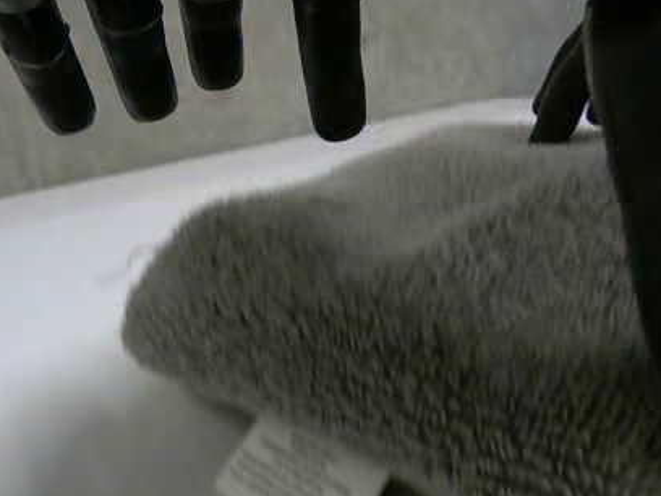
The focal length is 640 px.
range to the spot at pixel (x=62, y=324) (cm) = 39.4
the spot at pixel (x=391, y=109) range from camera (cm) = 85.1
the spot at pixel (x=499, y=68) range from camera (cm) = 94.2
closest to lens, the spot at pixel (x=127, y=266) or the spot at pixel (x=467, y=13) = spot at pixel (x=127, y=266)
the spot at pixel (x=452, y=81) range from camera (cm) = 89.8
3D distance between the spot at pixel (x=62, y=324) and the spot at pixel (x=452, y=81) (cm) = 66.7
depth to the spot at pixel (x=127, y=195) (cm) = 61.3
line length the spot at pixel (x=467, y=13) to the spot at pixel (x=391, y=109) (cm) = 17.8
